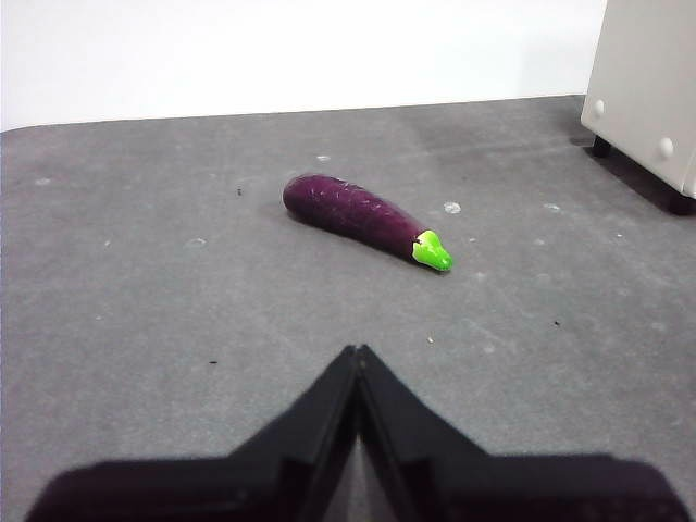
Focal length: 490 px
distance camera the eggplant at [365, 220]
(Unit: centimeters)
38.7 cm, roughly.
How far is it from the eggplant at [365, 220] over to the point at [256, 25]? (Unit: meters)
Roughly 0.401 m.
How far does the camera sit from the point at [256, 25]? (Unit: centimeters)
Roughly 64.5 cm.
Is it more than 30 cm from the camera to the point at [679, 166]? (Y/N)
Y.
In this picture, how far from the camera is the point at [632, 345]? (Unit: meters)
I'd say 0.299 m.
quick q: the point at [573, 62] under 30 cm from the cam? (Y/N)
N.
